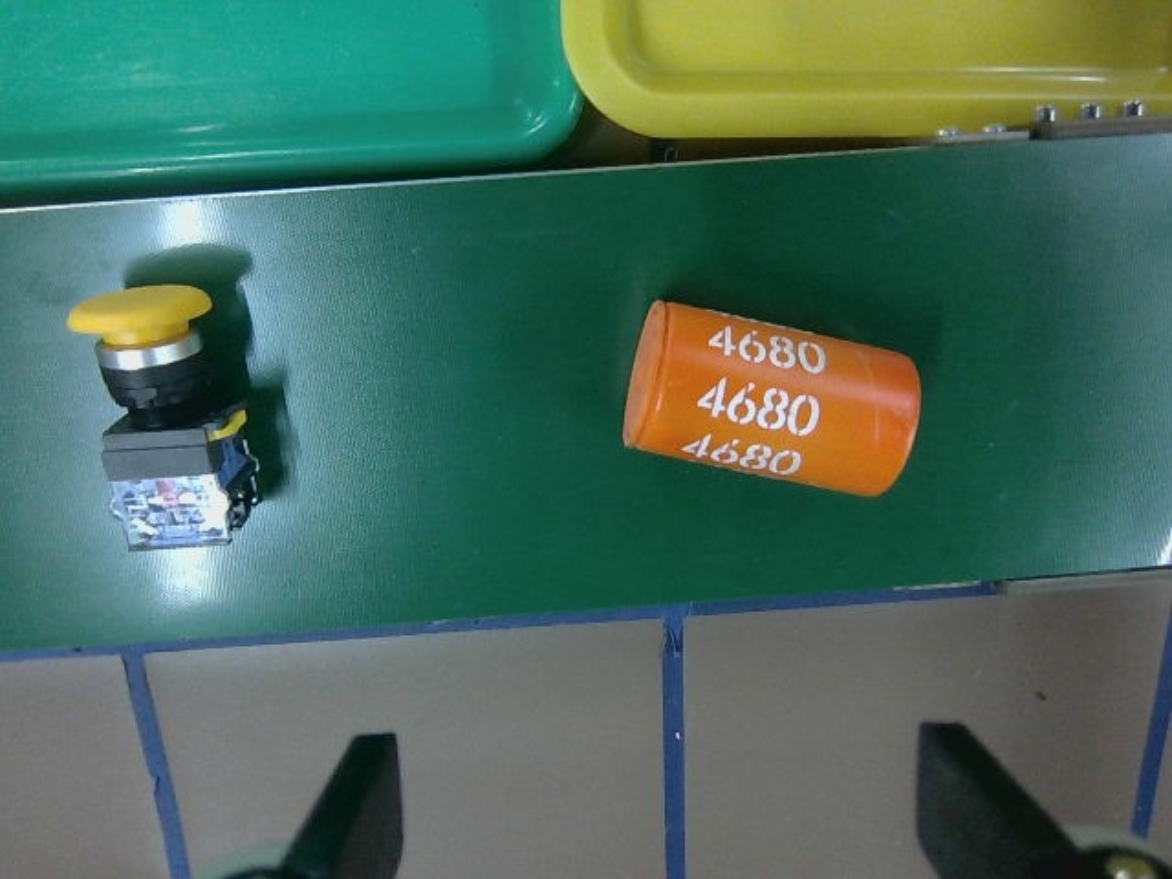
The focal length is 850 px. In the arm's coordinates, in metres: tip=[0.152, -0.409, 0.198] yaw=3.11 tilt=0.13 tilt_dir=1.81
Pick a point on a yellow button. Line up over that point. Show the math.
Yellow button: pixel (140, 315)
Spot straight below the gripper: (610, 513)
Gap right in the image ≈ -0.137 m
Gap up in the image ≈ 0.073 m
Image right, in the arm's axes = (cos(yaw), sin(yaw)) = (cos(3.11), sin(3.11)) = (-1.000, 0.032)
Image up, in the arm's axes = (-sin(yaw), cos(yaw)) = (-0.032, -1.000)
Move = gap right × image right + gap up × image up = -0.137 × (-1.000, 0.032) + 0.073 × (-0.032, -1.000) = (0.135, -0.077) m
Target = tip + move = (0.152, -0.409) + (0.135, -0.077) = (0.287, -0.486) m
Distance to move = √(0.135² + (-0.077)²) = 0.155 m
Lined up before moving (within 0.02 m)? 0.155 ≥ 0.02, so no
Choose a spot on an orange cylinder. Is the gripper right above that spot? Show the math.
Orange cylinder: pixel (729, 392)
Spot straight below the gripper: (610, 513)
Gap right in the image ≈ 0.031 m
Gap up in the image ≈ 0.049 m
Image right, in the arm's axes = (cos(yaw), sin(yaw)) = (cos(3.11), sin(3.11)) = (-1.000, 0.032)
Image up, in the arm's axes = (-sin(yaw), cos(yaw)) = (-0.032, -1.000)
Move = gap right × image right + gap up × image up = 0.031 × (-1.000, 0.032) + 0.049 × (-0.032, -1.000) = (-0.033, -0.048) m
Target = tip + move = (0.152, -0.409) + (-0.033, -0.048) = (0.119, -0.457) m
Distance to move = √((-0.033)² + (-0.048)²) = 0.058 m
Lined up (within 0.02 m)? 0.058 ≥ 0.02, so no
